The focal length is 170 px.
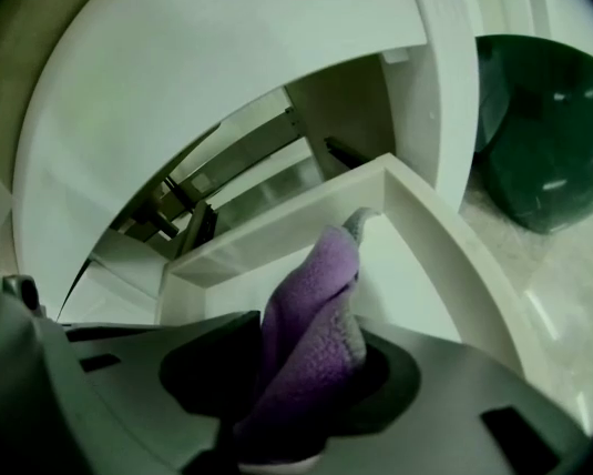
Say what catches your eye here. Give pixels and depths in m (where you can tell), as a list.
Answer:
- dark green pedestal [554, 130]
- purple fluffy cloth [315, 297]: 0.088 m
- open white drawer [422, 219]: 0.096 m

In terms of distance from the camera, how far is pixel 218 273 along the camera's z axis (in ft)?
0.566

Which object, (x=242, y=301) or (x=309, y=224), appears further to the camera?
(x=242, y=301)

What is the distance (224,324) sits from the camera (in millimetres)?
79

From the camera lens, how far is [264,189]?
1.826 ft

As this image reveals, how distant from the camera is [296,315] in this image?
91 mm

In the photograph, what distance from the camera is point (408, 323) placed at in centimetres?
10.7

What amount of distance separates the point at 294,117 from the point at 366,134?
0.334 metres

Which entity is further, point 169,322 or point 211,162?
point 211,162

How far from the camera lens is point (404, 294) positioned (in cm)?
11.8

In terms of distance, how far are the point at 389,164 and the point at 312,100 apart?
0.224 m

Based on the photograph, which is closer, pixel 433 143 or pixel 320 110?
pixel 433 143

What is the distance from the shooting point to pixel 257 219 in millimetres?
137

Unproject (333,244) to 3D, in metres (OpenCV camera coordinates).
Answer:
(0.022, 0.004, 0.098)

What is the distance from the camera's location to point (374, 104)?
0.115m

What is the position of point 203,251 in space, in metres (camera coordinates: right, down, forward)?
(-0.088, 0.014, 0.146)

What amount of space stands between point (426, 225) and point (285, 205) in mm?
103

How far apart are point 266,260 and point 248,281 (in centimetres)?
3.2
